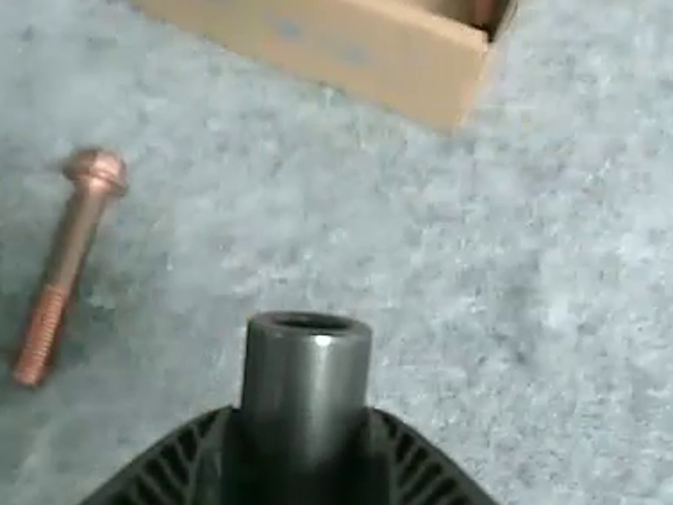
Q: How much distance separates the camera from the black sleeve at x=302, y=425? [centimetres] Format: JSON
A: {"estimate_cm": 11.3}
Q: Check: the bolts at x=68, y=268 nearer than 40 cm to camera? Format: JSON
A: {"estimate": true}
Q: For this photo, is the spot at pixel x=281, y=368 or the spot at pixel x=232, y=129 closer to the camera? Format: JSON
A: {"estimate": "spot at pixel x=281, y=368"}
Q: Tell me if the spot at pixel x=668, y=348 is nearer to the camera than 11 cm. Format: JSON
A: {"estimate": false}
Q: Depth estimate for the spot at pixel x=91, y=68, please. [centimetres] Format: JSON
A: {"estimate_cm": 28.0}
